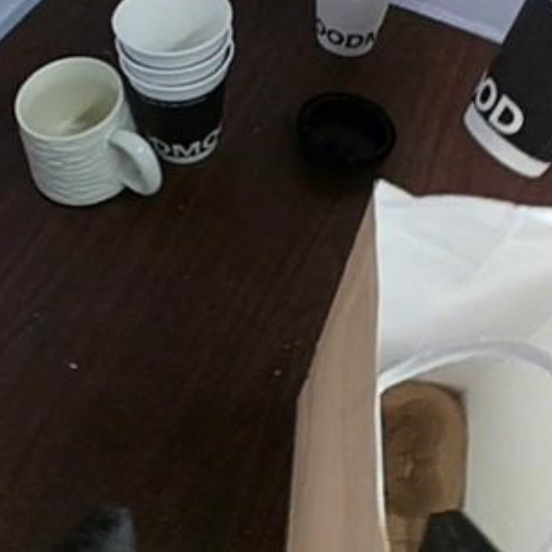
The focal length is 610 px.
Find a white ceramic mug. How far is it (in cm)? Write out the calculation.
Location: (86, 152)
Edges: (26, 149), (131, 119)
Size in the image = sqrt((131 - 26)^2 + (149 - 119)^2) = 109 px
Physical size ≈ 8.7 cm
Depth = focal length * physical size / size in the image = 610 * 8.7 / 109 = 48.7 cm
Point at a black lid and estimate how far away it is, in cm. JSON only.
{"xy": [347, 133], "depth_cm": 55.8}
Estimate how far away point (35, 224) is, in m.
0.495
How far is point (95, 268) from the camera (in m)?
0.477
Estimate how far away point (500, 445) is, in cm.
32.2
